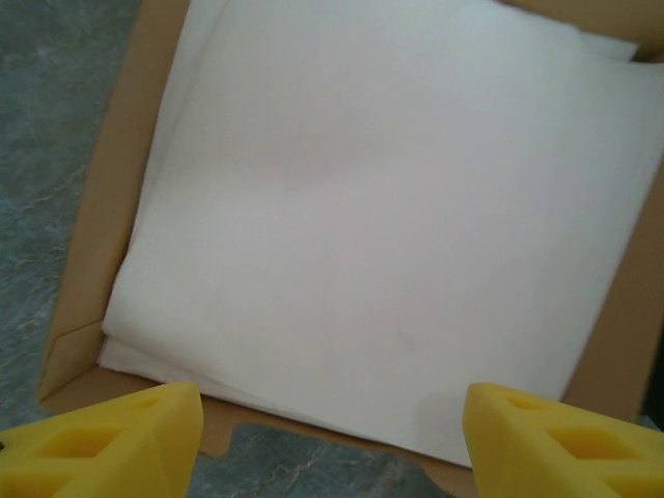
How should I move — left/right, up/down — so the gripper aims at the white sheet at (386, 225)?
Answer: 2 cm right / 1 cm up
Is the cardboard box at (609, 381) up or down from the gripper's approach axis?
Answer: down
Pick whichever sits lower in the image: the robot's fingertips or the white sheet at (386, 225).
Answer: the robot's fingertips
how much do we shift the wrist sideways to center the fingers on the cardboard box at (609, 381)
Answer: 11 cm right
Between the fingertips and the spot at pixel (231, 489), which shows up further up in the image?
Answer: the fingertips
